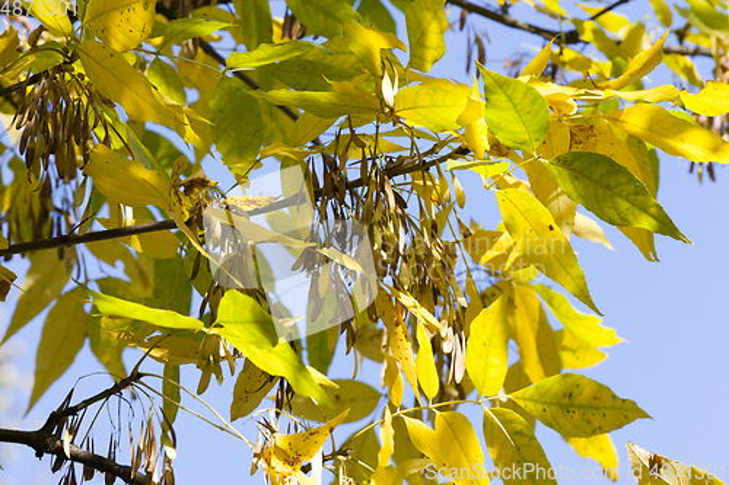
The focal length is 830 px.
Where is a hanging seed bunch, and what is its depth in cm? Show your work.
Position in the image: (59, 121)
Edge pixels: (59, 178), (64, 63)
Span in pixels = √((64 − 59)² + (178 − 63)²) = 115 px
True span ≈ 8.6 cm
Distance = focal length × true span ÷ span in pixels = 830 × 8.6 ÷ 115 = 62.1 cm
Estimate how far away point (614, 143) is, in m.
0.562
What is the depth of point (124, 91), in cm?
54.4
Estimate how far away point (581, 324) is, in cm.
77.9
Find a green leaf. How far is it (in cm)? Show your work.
Position in the image: (578, 405)
Edge pixels: (512, 395), (649, 417)
Span in pixels = √((649 − 512)² + (417 − 395)²) = 139 px
True span ≈ 9.4 cm
Distance = focal length × true span ÷ span in pixels = 830 × 9.4 ÷ 139 = 56.1 cm
